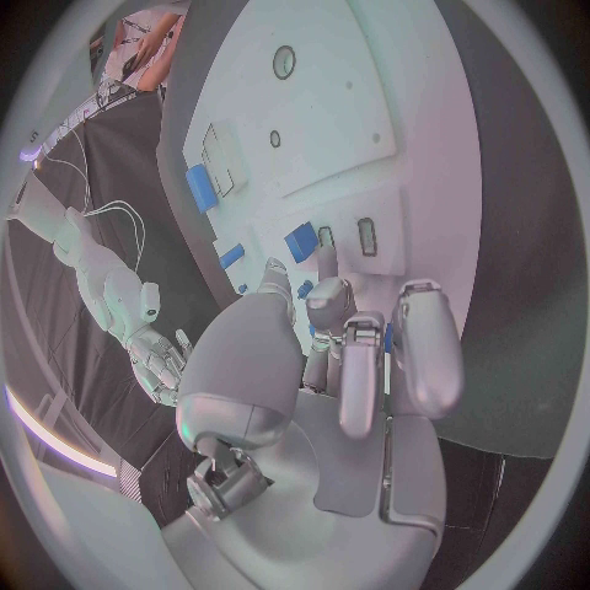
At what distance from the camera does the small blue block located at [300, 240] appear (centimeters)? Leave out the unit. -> 12.9
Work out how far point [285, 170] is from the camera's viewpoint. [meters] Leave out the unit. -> 0.126
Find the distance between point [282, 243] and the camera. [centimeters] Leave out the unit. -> 18.9
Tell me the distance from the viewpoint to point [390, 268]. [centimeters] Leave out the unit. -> 11.1
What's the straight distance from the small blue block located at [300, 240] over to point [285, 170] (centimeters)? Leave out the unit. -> 5.1
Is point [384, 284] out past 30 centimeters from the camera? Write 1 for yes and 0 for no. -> 0
